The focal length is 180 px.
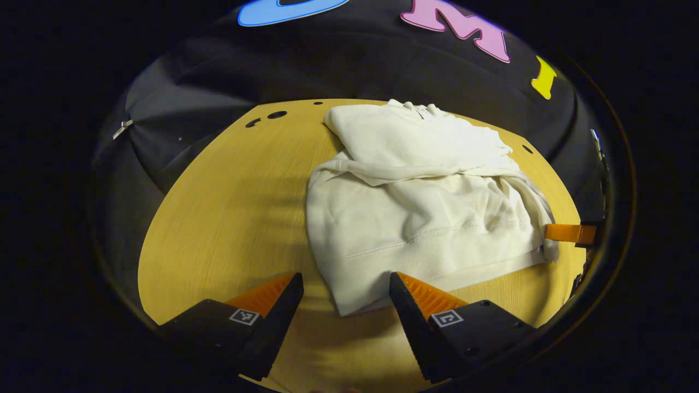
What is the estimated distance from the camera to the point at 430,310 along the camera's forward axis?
0.247 feet

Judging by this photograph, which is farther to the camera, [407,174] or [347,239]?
[407,174]

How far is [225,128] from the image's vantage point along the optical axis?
0.443 metres

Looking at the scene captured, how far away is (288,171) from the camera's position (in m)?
0.240

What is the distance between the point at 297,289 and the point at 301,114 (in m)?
0.422

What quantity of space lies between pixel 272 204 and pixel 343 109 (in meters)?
0.235

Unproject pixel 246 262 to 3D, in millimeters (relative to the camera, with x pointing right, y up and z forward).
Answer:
(-111, -76, 152)

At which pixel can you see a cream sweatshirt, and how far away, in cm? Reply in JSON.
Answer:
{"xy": [425, 207], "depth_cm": 17.4}

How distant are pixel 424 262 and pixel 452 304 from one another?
0.067m

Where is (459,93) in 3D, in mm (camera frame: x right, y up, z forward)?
(328, 364, 349)

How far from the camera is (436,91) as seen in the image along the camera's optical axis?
0.370 m

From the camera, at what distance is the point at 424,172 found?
0.202 m

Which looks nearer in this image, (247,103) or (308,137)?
(308,137)

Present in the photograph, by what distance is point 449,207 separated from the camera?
0.176 meters

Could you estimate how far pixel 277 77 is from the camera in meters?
0.346

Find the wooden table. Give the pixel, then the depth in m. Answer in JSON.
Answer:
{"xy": [229, 218], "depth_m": 0.187}

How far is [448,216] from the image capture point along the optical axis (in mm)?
168

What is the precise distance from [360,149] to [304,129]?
16.0 cm

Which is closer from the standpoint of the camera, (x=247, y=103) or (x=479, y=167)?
(x=479, y=167)
